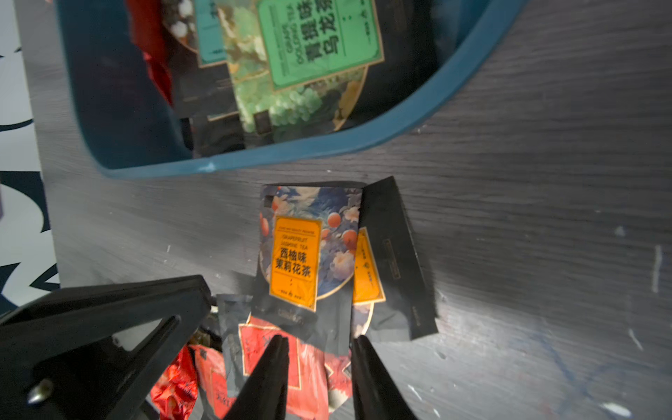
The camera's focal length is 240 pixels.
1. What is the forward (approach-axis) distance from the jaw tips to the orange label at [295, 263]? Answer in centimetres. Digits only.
5.4
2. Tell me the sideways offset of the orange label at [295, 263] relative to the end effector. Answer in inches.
left: 0.8
